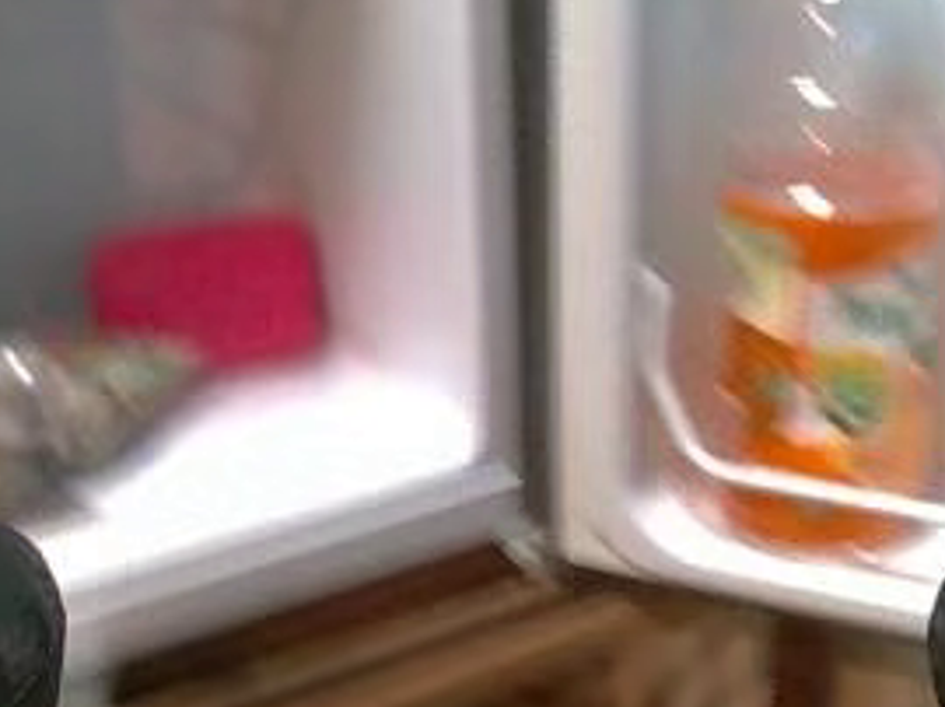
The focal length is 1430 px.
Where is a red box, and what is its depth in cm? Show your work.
Position in the image: (211, 281)
Edge pixels: (90, 306), (324, 286)
Size in the image = √((324 − 90)² + (306 − 286)²) = 235 px
Physical size ≈ 9.8 cm
Depth = focal length × physical size / size in the image = 1430 × 9.8 / 235 = 59.6 cm
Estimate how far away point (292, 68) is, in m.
0.577
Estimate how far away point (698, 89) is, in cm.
35.6
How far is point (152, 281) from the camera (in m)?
0.571
